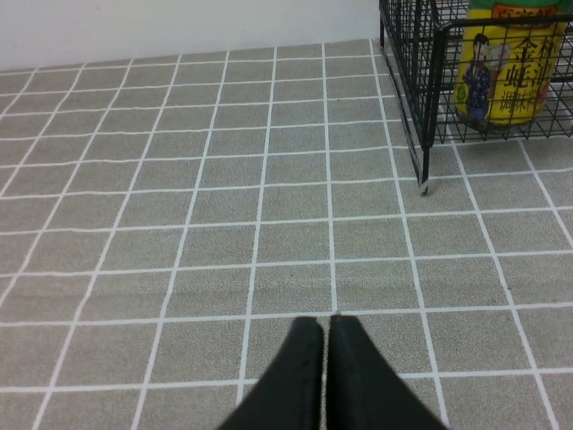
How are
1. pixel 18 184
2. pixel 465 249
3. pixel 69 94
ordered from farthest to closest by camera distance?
pixel 69 94
pixel 18 184
pixel 465 249

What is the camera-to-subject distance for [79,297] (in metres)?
0.332

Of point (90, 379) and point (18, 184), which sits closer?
point (90, 379)

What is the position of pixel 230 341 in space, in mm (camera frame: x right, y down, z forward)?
(-31, 69, 295)

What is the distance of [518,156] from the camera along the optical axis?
15.83 inches

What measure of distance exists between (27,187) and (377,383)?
40.4cm

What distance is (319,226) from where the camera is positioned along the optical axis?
1.186 ft

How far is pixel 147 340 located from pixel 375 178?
0.646ft

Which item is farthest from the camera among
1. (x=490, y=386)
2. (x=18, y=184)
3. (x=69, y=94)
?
(x=69, y=94)

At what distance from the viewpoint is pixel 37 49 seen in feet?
1.907

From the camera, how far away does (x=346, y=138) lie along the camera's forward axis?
17.41 inches

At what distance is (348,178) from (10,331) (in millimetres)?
239

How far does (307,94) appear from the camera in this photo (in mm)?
505

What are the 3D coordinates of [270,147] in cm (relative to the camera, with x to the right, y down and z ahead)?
(-1.3, -5.5, 44.1)

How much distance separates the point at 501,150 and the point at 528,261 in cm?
12.1

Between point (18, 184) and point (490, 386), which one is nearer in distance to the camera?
point (490, 386)

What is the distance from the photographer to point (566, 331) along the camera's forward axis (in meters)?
0.280

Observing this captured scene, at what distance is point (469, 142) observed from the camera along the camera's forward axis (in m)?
0.422

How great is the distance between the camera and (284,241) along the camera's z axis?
35.3cm

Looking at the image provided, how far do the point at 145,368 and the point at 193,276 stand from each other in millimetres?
67

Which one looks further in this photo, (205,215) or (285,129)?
(285,129)

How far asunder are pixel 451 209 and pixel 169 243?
19.1 centimetres

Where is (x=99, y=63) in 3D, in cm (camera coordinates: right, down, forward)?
(-19.9, -16.2, 59.2)
